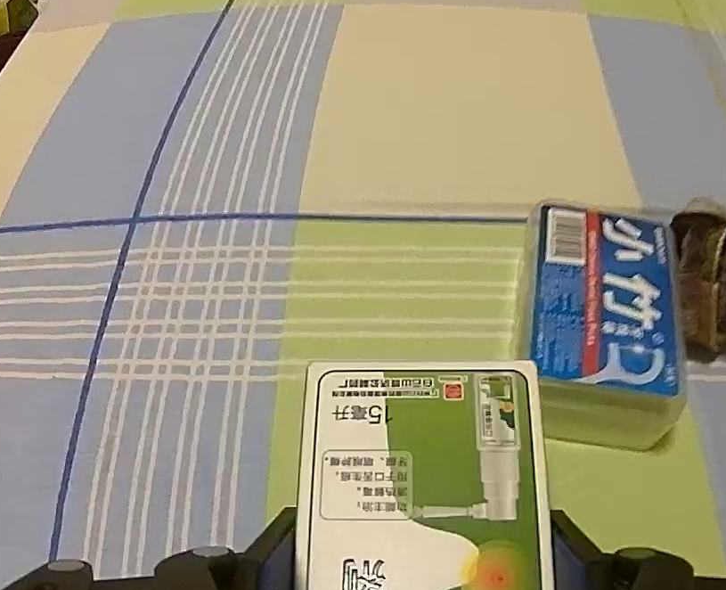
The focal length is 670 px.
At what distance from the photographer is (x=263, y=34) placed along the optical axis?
353 mm

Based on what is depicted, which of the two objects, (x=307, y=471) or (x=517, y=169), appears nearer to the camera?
(x=307, y=471)

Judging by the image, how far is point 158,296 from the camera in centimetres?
25.0

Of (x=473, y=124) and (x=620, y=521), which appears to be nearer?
(x=620, y=521)

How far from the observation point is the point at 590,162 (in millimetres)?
286

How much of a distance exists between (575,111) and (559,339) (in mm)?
158

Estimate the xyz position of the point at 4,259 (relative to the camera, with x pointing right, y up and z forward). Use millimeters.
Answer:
(-160, 19, 267)

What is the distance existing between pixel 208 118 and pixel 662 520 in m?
0.26

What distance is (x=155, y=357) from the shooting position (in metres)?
0.23

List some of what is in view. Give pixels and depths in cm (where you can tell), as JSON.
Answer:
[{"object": "tablecloth", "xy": [444, 91], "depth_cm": 31.7}, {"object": "blue-labelled clear plastic case", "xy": [608, 323]}]

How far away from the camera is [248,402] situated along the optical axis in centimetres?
22.2

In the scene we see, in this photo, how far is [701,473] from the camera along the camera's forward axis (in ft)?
0.65

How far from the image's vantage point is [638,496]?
195 mm

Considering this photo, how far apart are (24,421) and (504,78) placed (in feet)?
0.89

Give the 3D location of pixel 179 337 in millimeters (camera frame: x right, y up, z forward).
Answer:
(-68, -15, 239)

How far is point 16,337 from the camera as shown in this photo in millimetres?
243

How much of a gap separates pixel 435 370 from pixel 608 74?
0.819 ft
